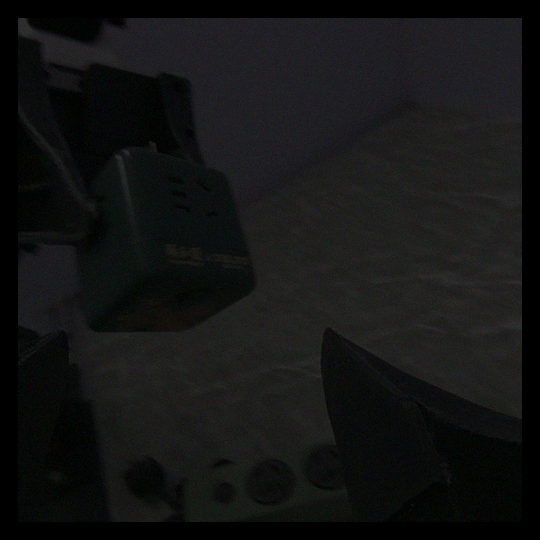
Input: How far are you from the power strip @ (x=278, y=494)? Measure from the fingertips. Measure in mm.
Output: Roughly 221 millimetres.
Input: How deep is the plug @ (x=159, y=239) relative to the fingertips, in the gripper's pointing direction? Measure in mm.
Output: Roughly 31 millimetres.
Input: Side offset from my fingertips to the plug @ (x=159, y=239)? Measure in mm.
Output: Left 11 millimetres.
